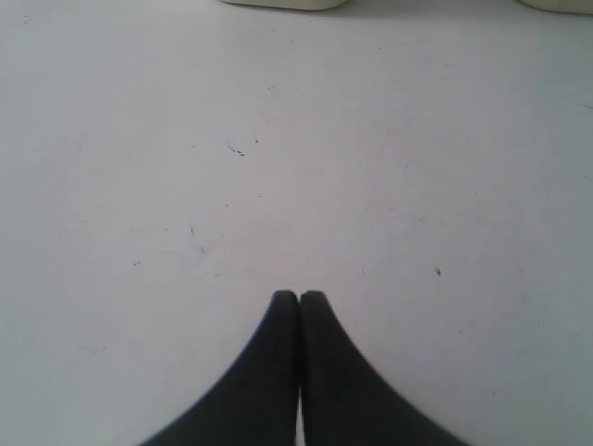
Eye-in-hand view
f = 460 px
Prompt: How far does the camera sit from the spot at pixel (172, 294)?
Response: 24.3 centimeters from the camera.

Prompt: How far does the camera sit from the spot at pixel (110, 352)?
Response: 22.3 centimeters from the camera.

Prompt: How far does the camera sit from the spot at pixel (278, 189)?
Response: 29.2 centimeters from the camera.

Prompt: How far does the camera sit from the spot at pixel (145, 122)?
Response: 33.1 centimeters from the camera.

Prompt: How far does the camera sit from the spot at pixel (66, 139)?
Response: 31.7 centimeters from the camera.

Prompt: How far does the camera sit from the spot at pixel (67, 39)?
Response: 40.0 centimeters from the camera.

